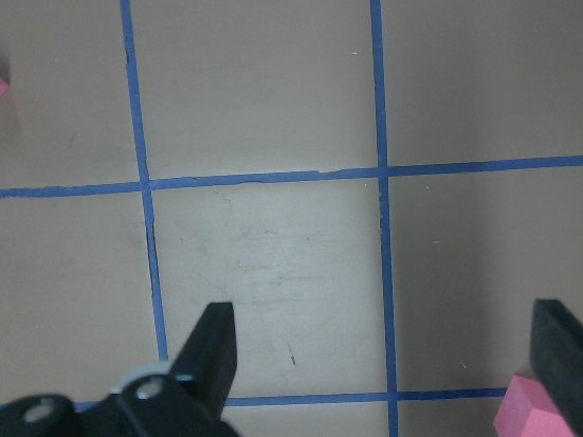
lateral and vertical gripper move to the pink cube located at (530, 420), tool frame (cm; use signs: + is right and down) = 15.0, 22.7
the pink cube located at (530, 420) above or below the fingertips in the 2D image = below
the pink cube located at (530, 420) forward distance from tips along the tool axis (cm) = 25.3
